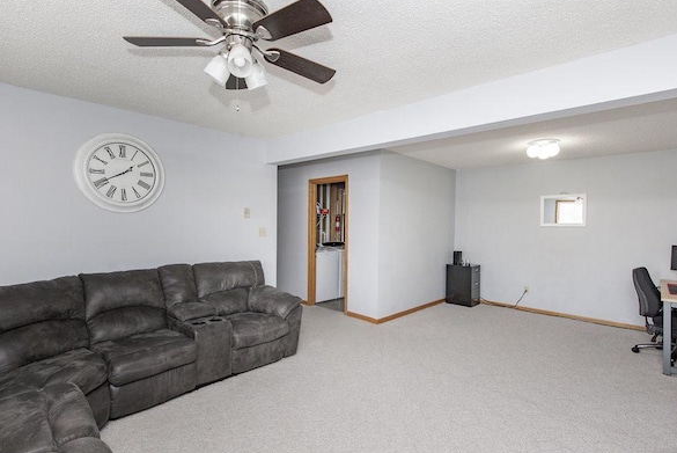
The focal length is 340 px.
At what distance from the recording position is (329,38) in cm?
197

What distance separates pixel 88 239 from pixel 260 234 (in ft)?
6.18

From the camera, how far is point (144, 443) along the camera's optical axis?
2.11 meters

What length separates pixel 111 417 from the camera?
2331 mm

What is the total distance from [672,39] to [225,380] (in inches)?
151

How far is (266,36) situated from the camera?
61.5 inches

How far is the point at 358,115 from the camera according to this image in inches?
134

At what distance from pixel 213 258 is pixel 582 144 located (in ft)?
15.0

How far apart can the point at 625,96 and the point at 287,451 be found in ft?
9.61

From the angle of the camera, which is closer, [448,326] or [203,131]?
[203,131]

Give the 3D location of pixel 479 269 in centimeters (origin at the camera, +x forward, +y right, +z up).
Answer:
(596, 242, -74)

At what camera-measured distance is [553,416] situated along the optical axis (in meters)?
2.49

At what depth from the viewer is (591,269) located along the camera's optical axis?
4972 millimetres

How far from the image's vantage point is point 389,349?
12.2ft

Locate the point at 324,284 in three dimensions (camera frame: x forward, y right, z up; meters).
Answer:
(5.74, -0.24, -0.97)

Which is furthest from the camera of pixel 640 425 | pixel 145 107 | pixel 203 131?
pixel 203 131

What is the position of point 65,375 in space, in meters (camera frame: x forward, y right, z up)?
(2.05, -1.66, -0.91)

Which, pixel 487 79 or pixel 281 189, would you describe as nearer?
pixel 487 79

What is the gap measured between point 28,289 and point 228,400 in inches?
66.2

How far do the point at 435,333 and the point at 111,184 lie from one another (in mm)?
3926

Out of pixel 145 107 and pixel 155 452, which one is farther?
pixel 145 107

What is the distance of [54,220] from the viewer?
9.69 feet

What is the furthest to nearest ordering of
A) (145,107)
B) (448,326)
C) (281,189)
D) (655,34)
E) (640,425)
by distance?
(281,189) → (448,326) → (145,107) → (640,425) → (655,34)
